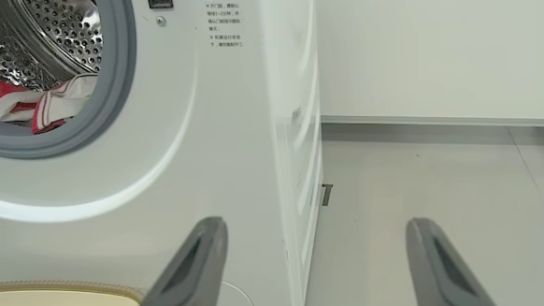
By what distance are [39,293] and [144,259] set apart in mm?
144

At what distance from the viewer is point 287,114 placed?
0.501 meters

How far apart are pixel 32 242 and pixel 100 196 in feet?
0.384

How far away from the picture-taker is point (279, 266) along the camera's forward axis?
1.738 feet

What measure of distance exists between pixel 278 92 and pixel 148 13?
0.430 ft

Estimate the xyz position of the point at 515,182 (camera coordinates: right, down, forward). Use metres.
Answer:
(0.508, 0.060, 0.942)

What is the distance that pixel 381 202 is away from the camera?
0.917 metres

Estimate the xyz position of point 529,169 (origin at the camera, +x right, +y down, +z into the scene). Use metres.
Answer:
(0.561, 0.034, 0.985)

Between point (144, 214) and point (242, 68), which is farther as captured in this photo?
point (144, 214)

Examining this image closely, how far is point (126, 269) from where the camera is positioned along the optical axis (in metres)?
0.564

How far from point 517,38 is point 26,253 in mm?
942

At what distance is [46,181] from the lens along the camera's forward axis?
53.8 centimetres

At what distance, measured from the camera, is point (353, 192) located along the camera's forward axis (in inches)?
37.68

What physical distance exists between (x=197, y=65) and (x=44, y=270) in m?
0.355

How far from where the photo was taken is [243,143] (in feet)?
1.507

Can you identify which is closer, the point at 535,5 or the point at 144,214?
the point at 144,214

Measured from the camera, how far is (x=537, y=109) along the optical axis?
39.43 inches

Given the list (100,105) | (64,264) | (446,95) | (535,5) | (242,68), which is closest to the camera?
(242,68)

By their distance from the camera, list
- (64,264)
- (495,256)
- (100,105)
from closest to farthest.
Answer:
1. (100,105)
2. (64,264)
3. (495,256)

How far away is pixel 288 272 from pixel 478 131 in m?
0.825

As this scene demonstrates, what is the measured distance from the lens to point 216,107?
0.445m

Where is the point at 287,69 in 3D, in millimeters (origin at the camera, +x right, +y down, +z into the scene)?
(16, -86, 503)

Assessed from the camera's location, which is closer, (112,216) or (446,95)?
(112,216)
